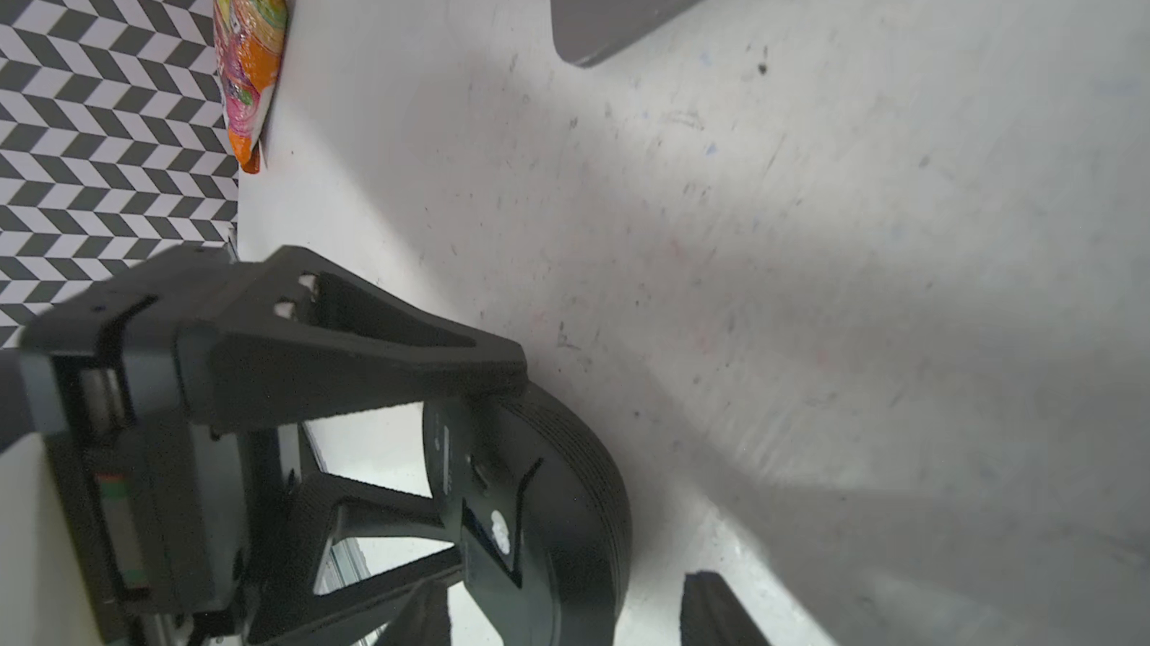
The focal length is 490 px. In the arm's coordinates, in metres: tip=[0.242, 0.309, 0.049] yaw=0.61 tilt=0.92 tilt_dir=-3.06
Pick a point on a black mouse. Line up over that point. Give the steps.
Black mouse: at (558, 524)
Going straight down, the gripper lands at: (594, 555)
Gap right in the image ≈ -0.007 m
Gap up in the image ≈ 0.005 m
Image right, in the arm's axes = (cos(yaw), sin(yaw)) = (cos(0.61), sin(0.61)) = (0.820, 0.573)
Image up, in the arm's axes = (-sin(yaw), cos(yaw)) = (-0.573, 0.820)
Move = gap right × image right + gap up × image up = -0.007 × (0.820, 0.573) + 0.005 × (-0.573, 0.820) = (-0.009, 0.000) m
Goal = tip + move = (0.242, 0.309) + (-0.009, 0.000) = (0.233, 0.309) m
Distance to move = √((-0.009)² + 0.000²) = 0.009 m
Already lined up (within 0.02 m)? 0.009 < 0.02, so yes
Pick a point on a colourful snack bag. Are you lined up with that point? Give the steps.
Colourful snack bag: at (249, 29)
Going straight down, the gripper lands at: (594, 555)
Gap right in the image ≈ -0.289 m
Gap up in the image ≈ 0.210 m
Image right, in the arm's axes = (cos(yaw), sin(yaw)) = (cos(0.61), sin(0.61)) = (0.820, 0.573)
Image up, in the arm's axes = (-sin(yaw), cos(yaw)) = (-0.573, 0.820)
Move = gap right × image right + gap up × image up = -0.289 × (0.820, 0.573) + 0.210 × (-0.573, 0.820) = (-0.357, 0.007) m
Goal = tip + move = (0.242, 0.309) + (-0.357, 0.007) = (-0.115, 0.316) m
Distance to move = √((-0.357)² + 0.007²) = 0.357 m
Lined up (within 0.02 m)? 0.357 ≥ 0.02, so no
